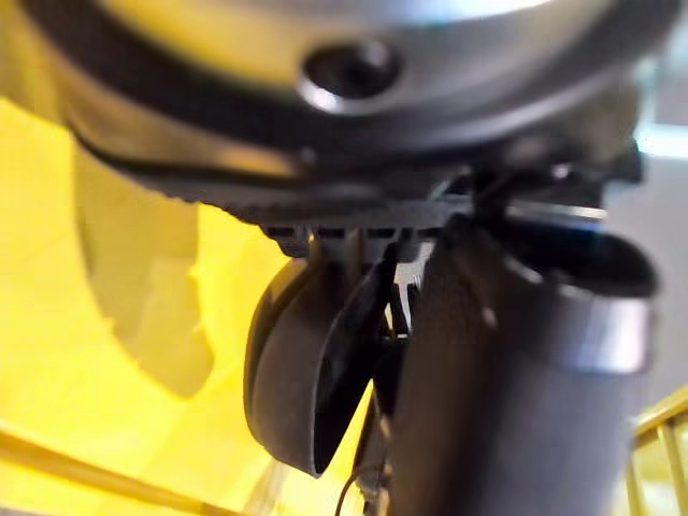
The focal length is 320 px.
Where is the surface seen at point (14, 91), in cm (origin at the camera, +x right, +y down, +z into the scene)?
(-7.3, -3.8, 6.5)

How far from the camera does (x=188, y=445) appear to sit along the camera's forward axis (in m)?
0.147

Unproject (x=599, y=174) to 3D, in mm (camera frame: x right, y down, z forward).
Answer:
(41, -17, 55)

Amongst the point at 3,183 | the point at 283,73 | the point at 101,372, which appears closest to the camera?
the point at 283,73

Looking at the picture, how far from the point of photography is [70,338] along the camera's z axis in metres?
0.087

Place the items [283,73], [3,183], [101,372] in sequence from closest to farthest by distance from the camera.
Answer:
[283,73] → [3,183] → [101,372]

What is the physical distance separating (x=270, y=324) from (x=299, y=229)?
0.252ft

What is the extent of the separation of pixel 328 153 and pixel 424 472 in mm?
62

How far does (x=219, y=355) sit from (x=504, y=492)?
13.5 cm

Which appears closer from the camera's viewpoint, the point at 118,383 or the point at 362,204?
the point at 362,204

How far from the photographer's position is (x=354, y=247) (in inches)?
5.96

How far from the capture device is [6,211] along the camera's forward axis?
6.8cm

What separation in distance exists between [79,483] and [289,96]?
131 millimetres

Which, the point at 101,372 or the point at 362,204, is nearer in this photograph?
the point at 362,204

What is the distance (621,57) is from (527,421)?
0.052m

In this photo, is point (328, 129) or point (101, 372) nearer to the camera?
point (328, 129)

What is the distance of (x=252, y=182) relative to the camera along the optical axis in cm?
5.7

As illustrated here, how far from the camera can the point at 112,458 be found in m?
0.109

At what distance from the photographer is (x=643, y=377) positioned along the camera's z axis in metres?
0.045

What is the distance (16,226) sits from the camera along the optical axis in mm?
70

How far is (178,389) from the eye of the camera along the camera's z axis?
0.132m

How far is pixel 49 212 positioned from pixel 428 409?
0.097 meters

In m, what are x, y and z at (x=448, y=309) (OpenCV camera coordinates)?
(0.016, 0.006, 0.057)
